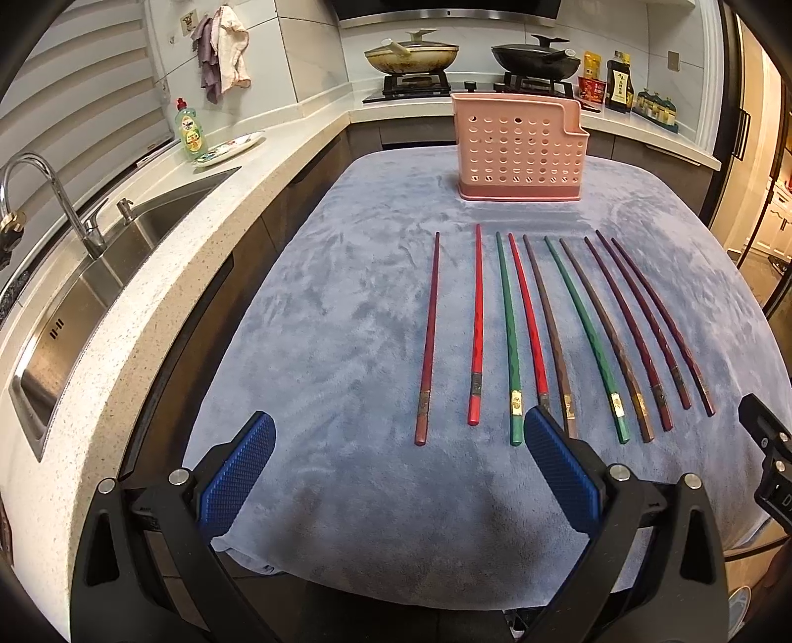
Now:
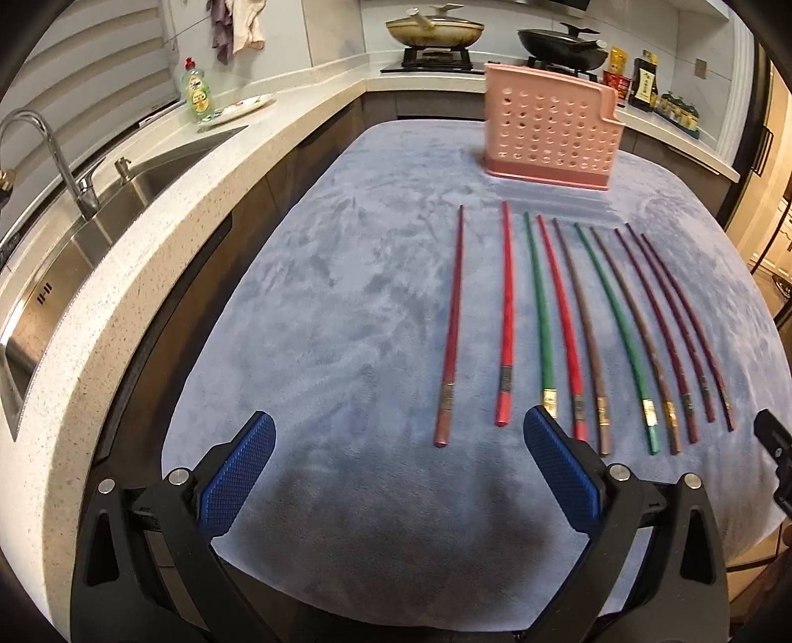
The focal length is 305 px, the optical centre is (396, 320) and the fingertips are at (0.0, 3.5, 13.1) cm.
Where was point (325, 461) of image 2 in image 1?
[324, 462]
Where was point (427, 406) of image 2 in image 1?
[408, 412]
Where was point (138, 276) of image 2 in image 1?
[155, 313]
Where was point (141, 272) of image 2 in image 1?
[157, 309]
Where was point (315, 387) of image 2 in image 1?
[313, 402]
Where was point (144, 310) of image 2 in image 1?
[161, 342]
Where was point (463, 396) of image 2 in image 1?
[439, 402]
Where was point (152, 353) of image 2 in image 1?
[169, 381]
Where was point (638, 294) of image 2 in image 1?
[606, 297]
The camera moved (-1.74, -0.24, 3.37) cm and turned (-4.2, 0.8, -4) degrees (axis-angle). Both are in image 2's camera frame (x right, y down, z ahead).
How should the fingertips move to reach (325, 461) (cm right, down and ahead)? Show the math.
In image 1: (324, 462)
Lens distortion: too large to triangulate
Estimated depth: about 16.2 cm
Right of the camera: about -4.2 cm
Down from the camera: about 8.2 cm
Offset = (right, down, depth) - fingertips = (-4.2, 8.2, 16.2) - (0.0, 3.5, 13.1) = (-4.2, 4.7, 3.1) cm
Is that point where the fingertips would close? no
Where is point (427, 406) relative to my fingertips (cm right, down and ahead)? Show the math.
In image 1: (408, 412)
Lens distortion: small
With the camera's turn undone = (408, 412) rotated by (4.2, -0.8, 4) degrees = (398, 389)
Disparity in x = 398 - 427 = -29 px
Pixels from centre = 398 - 396 = 2 px
Depth = (focal length * move right - pixels from centre * move ahead) / disparity = (305 * (-1.74) - 2 * 3.37) / (-29) = (-530.7 - 6.74) / (-29) = -537.44 / (-29) = 18.5 cm
Right of the camera: about 1.9 cm
Down from the camera: about 5.4 cm
Offset = (right, down, depth) - fingertips = (1.9, 5.4, 18.5) - (0.0, 3.5, 13.1) = (1.9, 1.9, 5.4) cm
Is that point where the fingertips would close? no
